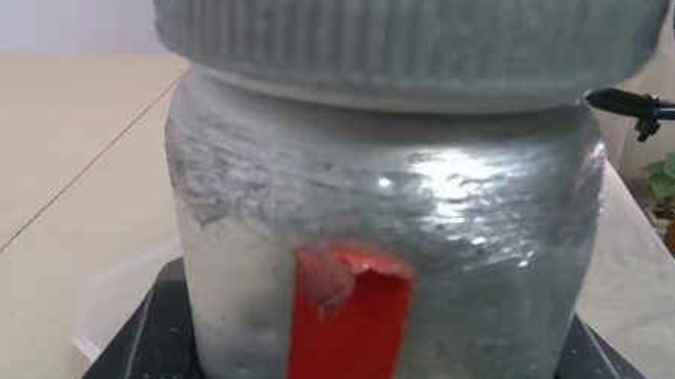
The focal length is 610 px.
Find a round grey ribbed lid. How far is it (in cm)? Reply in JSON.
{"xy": [384, 14], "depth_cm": 4.9}
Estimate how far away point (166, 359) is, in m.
0.07
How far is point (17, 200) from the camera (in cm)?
37.3
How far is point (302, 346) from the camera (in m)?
0.06
